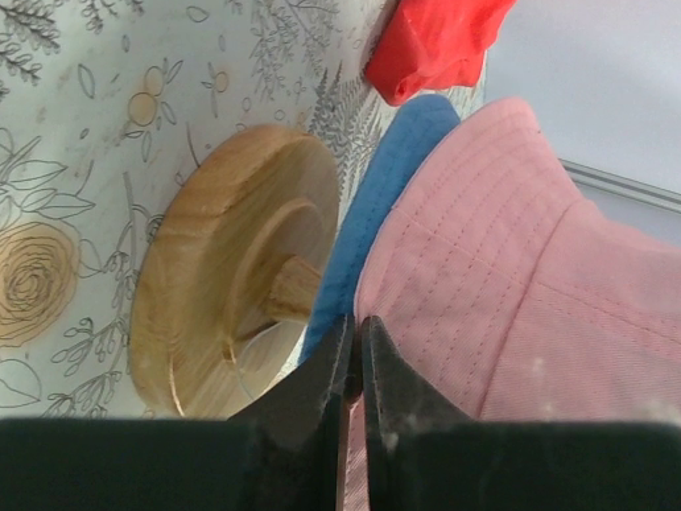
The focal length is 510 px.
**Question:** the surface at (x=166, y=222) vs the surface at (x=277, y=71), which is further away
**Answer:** surface at (x=277, y=71)

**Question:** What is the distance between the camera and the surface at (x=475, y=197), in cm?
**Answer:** 18.1

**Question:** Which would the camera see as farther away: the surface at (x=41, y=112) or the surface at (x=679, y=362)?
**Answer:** surface at (x=679, y=362)

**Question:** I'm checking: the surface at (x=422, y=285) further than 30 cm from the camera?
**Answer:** Nope

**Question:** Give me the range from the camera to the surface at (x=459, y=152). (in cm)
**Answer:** 18.0

